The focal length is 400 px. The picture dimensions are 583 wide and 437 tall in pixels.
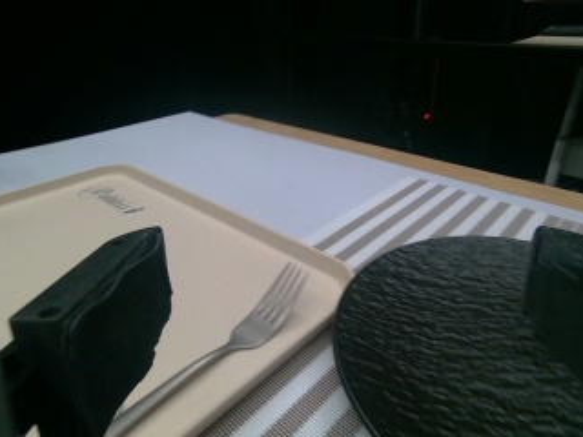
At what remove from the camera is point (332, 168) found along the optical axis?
0.488 m

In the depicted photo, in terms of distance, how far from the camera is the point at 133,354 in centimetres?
7.7

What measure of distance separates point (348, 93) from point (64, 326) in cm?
158.0

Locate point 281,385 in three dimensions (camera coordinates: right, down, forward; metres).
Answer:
(-0.005, 0.090, 0.213)

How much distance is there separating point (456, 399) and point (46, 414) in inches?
7.10

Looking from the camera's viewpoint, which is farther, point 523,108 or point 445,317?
point 523,108

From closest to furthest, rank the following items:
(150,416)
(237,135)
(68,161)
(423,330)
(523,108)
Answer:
(150,416), (423,330), (68,161), (237,135), (523,108)

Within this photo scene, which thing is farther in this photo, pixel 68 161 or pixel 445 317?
pixel 68 161

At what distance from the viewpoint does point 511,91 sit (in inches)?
61.01

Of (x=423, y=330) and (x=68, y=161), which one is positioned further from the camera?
(x=68, y=161)

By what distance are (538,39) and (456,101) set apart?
556 mm

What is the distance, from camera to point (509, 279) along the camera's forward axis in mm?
261

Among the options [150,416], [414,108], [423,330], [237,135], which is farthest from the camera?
[414,108]

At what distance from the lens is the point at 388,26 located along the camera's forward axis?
1.496 m

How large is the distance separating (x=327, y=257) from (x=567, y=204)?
28.2 cm

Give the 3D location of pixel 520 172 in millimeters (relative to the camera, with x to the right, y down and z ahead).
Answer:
(962, -196, 1617)

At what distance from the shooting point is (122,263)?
3.01 inches

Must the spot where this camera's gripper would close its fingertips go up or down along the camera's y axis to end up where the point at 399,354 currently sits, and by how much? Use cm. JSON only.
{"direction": "down", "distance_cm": 6.6}

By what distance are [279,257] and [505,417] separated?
0.186 metres

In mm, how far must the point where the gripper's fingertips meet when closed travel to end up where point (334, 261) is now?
180

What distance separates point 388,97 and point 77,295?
5.834 feet

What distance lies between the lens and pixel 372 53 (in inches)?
52.31

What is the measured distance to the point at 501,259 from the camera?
10.79 inches

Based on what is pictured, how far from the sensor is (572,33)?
3.869 feet

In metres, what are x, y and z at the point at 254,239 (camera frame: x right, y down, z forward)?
(-0.031, 0.018, 0.340)

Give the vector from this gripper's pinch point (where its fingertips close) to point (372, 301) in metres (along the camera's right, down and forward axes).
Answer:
(0.036, 0.044, 0.129)

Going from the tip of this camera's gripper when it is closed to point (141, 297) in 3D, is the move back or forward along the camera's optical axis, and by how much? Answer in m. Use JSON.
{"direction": "back", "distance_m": 0.033}
